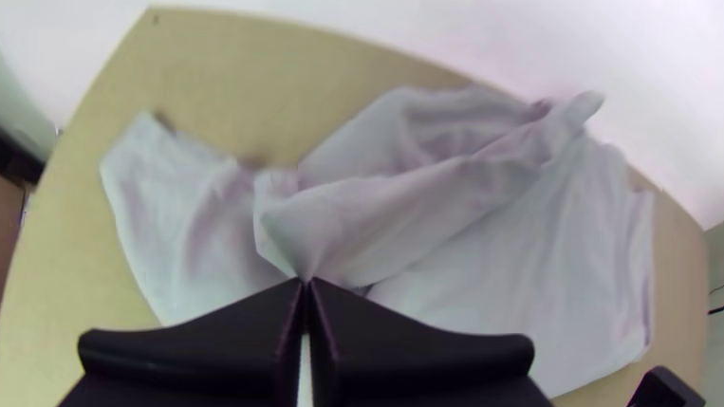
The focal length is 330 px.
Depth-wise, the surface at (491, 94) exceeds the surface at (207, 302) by 0.113m.
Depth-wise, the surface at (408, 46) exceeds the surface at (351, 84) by 0.045m.
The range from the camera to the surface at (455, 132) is 0.256m.
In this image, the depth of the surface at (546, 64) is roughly 0.303m.
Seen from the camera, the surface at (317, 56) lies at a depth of 0.272m.
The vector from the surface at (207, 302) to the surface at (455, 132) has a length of 0.219m.
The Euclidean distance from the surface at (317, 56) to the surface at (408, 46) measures 0.104m.
